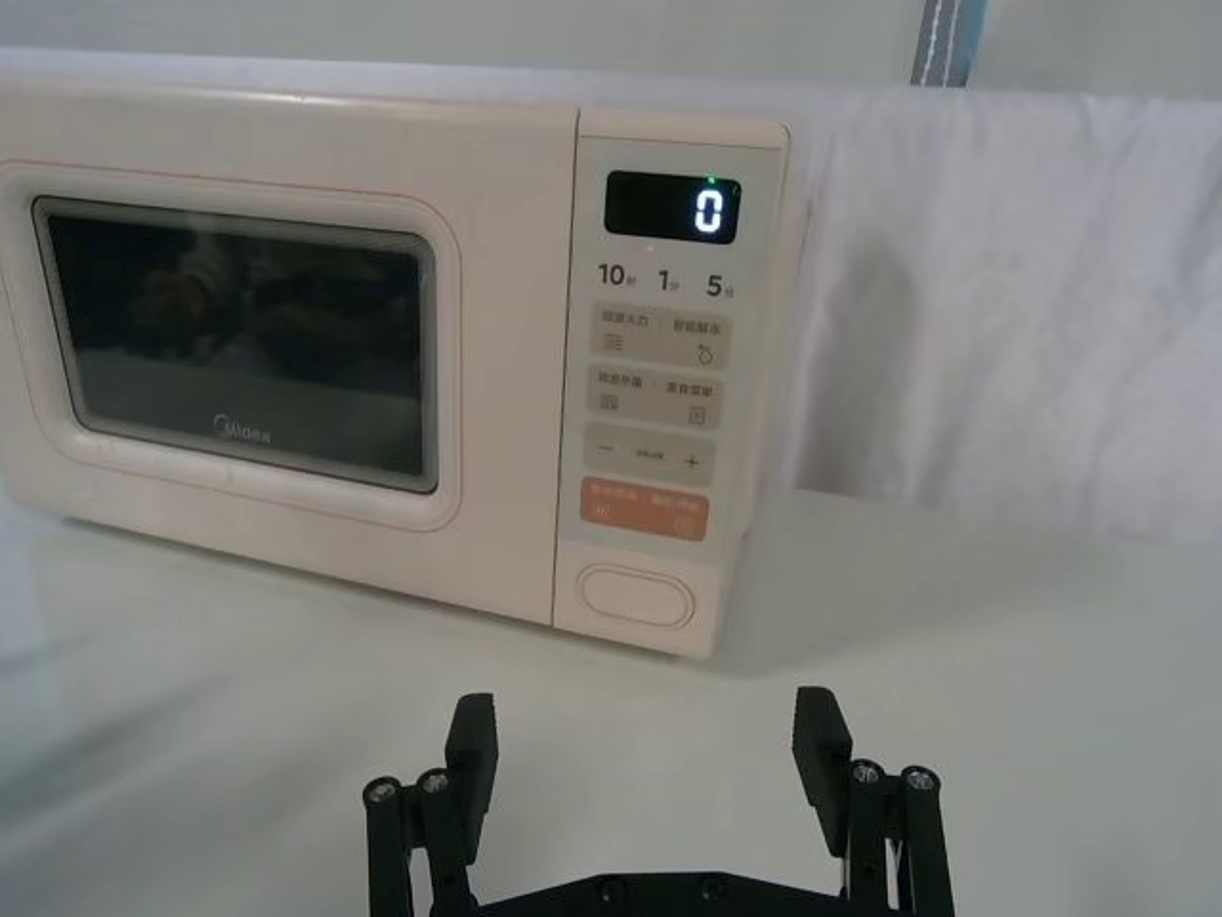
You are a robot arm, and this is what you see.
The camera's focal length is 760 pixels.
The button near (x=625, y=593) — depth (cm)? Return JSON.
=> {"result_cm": 36.0}
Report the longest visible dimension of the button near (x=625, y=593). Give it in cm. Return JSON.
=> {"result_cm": 5.6}
